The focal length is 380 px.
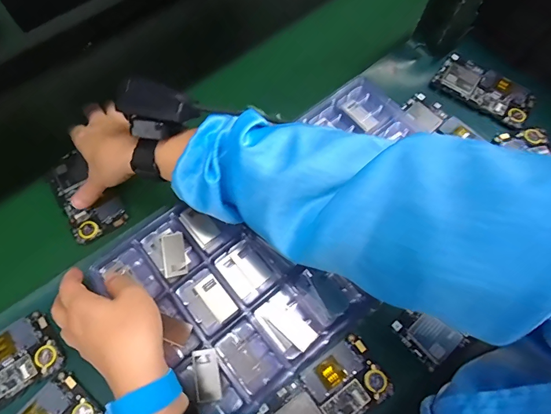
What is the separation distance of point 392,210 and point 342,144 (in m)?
0.06

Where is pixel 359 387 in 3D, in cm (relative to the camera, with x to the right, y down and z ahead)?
(8.1, 17.5, 37.4)

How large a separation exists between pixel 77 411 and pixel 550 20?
0.67m

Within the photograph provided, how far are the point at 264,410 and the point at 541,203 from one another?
294 mm

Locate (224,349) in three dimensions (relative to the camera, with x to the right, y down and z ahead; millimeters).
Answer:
(-49, 135, 354)

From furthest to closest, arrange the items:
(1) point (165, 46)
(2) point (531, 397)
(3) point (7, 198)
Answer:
(1) point (165, 46) > (3) point (7, 198) > (2) point (531, 397)

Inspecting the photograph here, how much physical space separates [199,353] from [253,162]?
0.618 ft

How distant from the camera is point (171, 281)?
1.224 ft

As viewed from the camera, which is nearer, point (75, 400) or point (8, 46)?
point (75, 400)

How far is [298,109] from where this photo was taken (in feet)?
2.63

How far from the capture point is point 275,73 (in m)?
0.78

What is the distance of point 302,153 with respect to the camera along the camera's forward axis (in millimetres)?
273

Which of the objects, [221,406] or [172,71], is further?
[172,71]

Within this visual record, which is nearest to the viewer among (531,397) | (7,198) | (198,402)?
(531,397)

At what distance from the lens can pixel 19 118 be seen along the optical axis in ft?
1.92

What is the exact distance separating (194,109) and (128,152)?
0.09 m

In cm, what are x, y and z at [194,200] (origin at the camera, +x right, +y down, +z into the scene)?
(-7.0, -0.6, 32.0)

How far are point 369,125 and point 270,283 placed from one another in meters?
0.23

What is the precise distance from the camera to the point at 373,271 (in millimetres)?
254

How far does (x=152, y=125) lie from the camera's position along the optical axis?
1.030 ft

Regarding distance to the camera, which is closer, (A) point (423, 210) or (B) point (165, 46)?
(A) point (423, 210)

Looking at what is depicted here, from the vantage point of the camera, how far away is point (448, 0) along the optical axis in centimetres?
46.7

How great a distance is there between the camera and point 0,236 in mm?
561
